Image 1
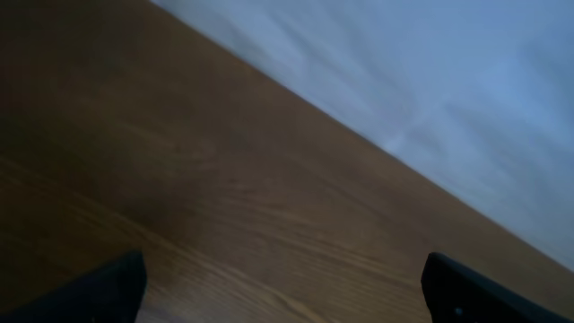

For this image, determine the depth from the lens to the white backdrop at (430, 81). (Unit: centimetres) 50.7
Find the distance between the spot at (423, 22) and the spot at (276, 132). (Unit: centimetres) 29.1
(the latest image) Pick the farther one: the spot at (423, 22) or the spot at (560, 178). spot at (560, 178)
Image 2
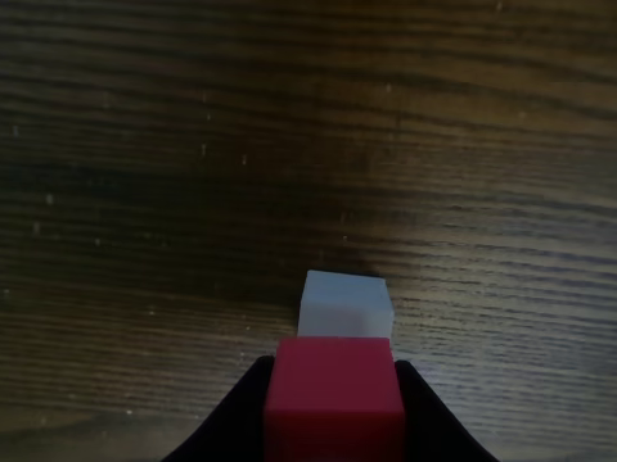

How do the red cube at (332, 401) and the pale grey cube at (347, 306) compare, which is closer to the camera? red cube
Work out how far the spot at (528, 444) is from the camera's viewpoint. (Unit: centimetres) 14.8
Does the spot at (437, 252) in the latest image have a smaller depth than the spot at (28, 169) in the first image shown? yes
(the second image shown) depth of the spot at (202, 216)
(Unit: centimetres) 13.8
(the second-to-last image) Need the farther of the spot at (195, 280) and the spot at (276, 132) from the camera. spot at (276, 132)
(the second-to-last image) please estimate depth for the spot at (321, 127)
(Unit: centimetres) 58.6
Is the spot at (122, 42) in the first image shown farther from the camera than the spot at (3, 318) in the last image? yes
